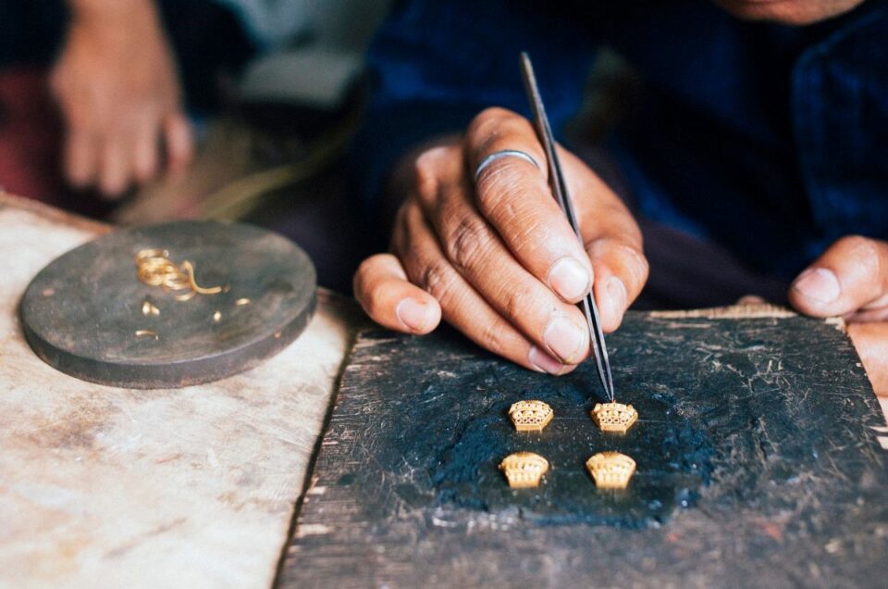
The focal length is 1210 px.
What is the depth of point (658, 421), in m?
0.363
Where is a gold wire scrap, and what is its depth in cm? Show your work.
Location: (169, 273)
Endpoints: (135, 257), (216, 294)
Size in pixels = √((216 - 135)² + (294 - 257)²) = 89 px
Real size ≈ 3.1 cm
Distance = focal length · real size / size in pixels = 1210 · 3.1 / 89 = 42.1 cm
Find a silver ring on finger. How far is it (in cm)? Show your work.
Location: (499, 156)
Endpoints: (474, 170), (531, 156)
Size in pixels = √((531 - 474)² + (170 - 156)²) = 59 px
Real size ≈ 2.0 cm
Distance = focal length · real size / size in pixels = 1210 · 2.0 / 59 = 41.0 cm
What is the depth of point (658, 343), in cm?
40.1
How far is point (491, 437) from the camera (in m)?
0.359
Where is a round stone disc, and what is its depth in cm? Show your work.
Location: (178, 332)
Endpoints: (23, 324), (314, 285)
Size in pixels = √((314 - 23)² + (324 - 285)²) = 294 px
Real size ≈ 9.8 cm
Distance = focal length · real size / size in pixels = 1210 · 9.8 / 294 = 40.3 cm
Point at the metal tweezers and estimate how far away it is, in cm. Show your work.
Location: (571, 219)
Endpoints: (524, 52), (612, 399)
Size in pixels = √((612 - 524)² + (399 - 52)²) = 358 px
Real size ≈ 11.9 cm
Distance = focal length · real size / size in pixels = 1210 · 11.9 / 358 = 40.2 cm
